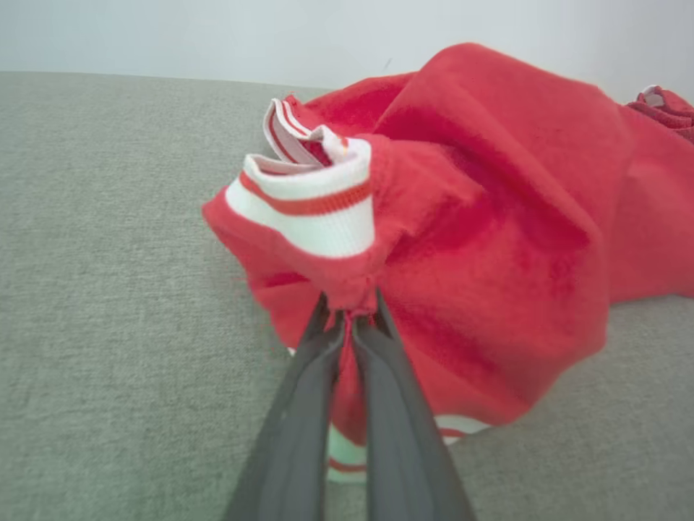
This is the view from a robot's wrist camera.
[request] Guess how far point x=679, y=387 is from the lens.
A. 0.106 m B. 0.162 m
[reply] B.
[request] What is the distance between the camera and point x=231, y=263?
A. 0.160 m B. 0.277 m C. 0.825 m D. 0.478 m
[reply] A.
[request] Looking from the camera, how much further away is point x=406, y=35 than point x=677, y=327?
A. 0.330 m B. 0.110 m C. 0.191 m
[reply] A.
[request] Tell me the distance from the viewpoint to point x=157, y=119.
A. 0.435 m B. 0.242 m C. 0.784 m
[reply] B.
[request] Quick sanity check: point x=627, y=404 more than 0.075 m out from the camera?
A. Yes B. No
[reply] A.
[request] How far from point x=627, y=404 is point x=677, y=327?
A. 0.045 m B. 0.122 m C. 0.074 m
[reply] C.
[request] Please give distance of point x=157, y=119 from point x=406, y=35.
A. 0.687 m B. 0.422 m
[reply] B.
